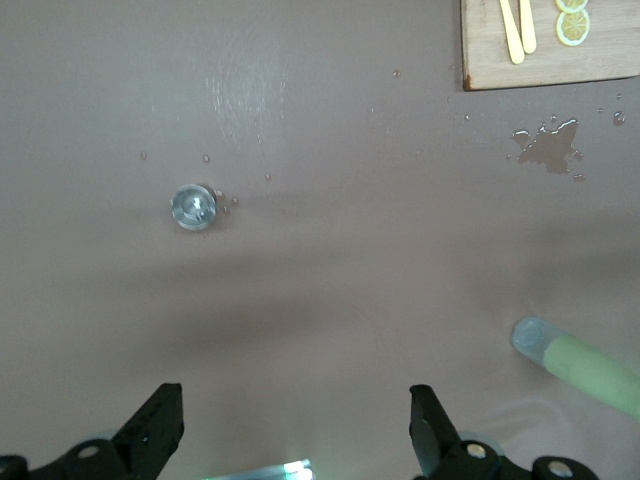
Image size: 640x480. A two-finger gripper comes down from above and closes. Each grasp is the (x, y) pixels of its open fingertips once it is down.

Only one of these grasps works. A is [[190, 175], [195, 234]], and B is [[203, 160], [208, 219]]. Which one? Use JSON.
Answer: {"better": "A", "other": "finger_hits_object"}

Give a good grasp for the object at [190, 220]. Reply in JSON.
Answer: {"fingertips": [[193, 181], [201, 229]]}

